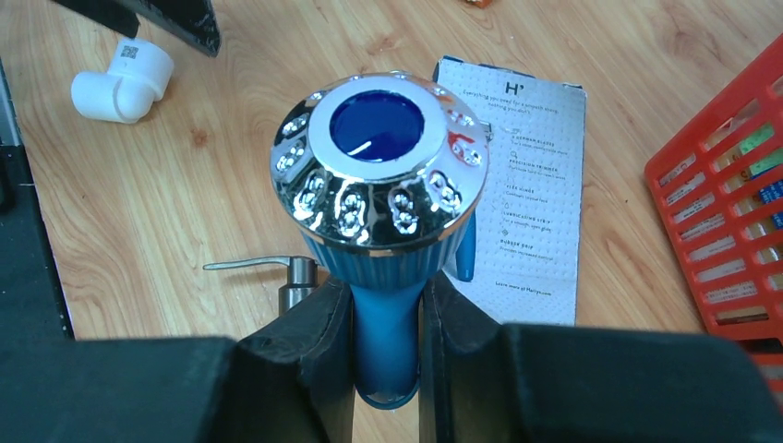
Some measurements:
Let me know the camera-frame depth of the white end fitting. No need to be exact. It's roughly 11 inches from the lens.
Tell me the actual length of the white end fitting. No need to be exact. It comes to about 3 inches.
